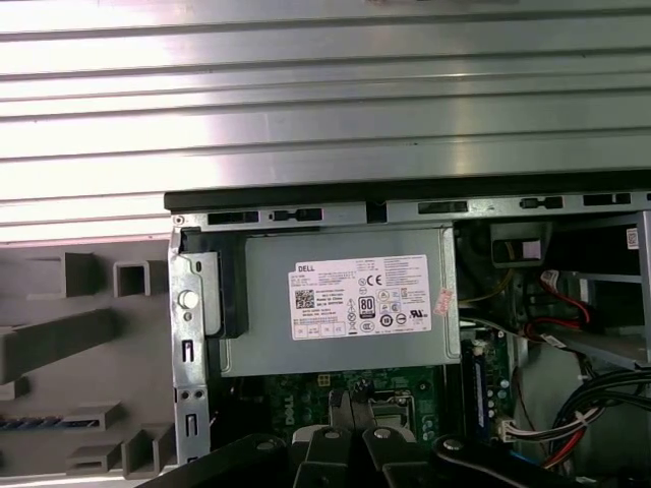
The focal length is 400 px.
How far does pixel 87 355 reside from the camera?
14.40 inches

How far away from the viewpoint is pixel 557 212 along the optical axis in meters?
0.22

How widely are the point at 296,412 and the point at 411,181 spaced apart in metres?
0.24

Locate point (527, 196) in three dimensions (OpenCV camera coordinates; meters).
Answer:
(0.110, -0.028, 0.218)

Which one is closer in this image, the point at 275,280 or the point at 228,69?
the point at 275,280

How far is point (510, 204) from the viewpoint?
0.712 feet

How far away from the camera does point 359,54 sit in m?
0.39

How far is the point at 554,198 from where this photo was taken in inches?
8.57

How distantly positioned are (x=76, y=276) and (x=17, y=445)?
0.17m

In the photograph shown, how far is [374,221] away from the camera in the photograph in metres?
0.22

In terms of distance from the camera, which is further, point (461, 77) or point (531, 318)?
point (461, 77)

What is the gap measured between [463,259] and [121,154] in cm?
33.8

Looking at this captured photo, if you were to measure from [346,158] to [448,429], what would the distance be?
0.873 ft

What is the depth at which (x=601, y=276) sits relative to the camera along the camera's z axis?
0.27 metres

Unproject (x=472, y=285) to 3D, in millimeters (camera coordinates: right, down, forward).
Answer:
(137, 34, 376)

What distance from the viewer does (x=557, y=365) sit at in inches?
15.01

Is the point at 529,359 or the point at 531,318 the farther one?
the point at 529,359
